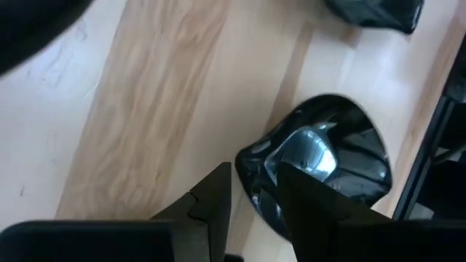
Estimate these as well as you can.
Estimate the distance between the camera and the teardrop plate at column 328, row 164. A rough figure will do.
The camera sees the teardrop plate at column 328, row 164 at a depth of 13 cm.
How far do the fingertips need to slide left or right to match up with the teardrop plate at column 328, row 164? A rough figure will do.
The horizontal offset in the image from the tool tip to the teardrop plate at column 328, row 164 is 4 cm to the right.
